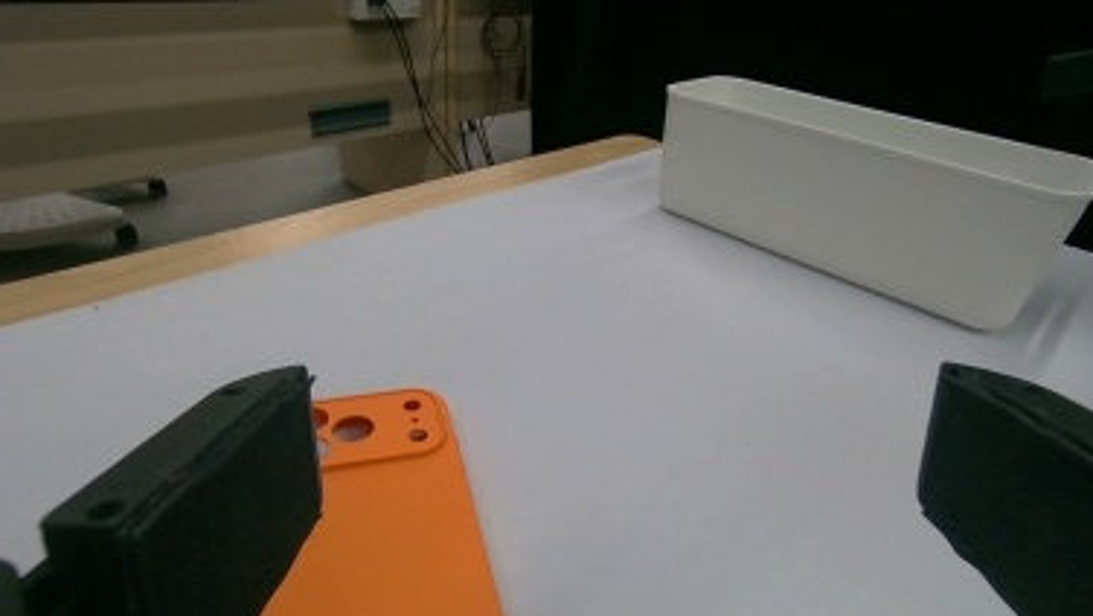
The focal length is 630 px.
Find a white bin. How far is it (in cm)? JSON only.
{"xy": [931, 210], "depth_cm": 37.2}
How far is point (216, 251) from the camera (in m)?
0.45
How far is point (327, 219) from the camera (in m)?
0.50
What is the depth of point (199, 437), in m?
0.07
